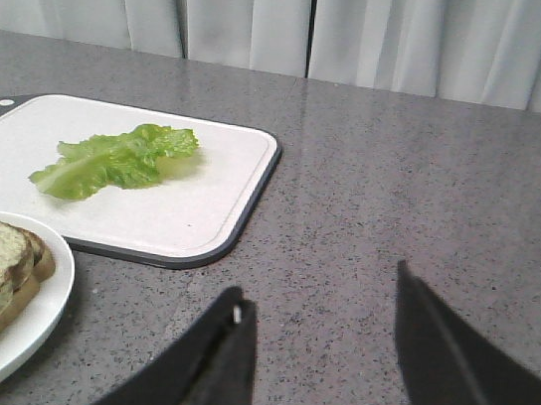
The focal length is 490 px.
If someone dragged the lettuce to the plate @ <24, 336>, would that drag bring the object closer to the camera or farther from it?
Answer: closer
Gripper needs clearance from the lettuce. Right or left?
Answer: right
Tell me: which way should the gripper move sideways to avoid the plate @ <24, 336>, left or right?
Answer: right
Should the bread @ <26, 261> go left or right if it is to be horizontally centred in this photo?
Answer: right
